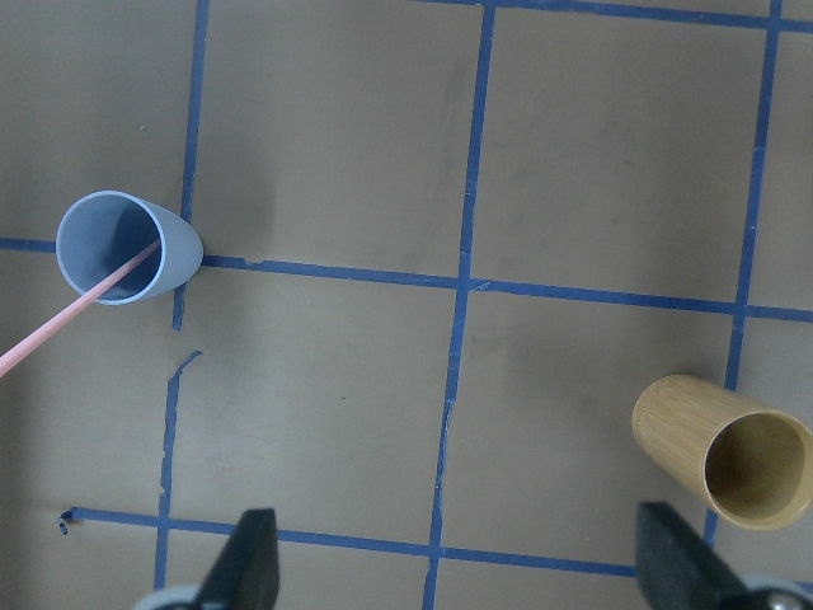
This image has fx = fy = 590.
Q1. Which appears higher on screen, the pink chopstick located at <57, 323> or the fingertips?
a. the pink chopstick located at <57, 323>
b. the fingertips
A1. a

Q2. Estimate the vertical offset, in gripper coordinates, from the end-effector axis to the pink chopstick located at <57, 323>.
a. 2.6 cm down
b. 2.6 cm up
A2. b

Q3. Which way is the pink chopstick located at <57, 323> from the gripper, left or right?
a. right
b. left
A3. b

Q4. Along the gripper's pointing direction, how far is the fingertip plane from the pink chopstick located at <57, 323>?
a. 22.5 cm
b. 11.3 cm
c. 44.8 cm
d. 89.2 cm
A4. a

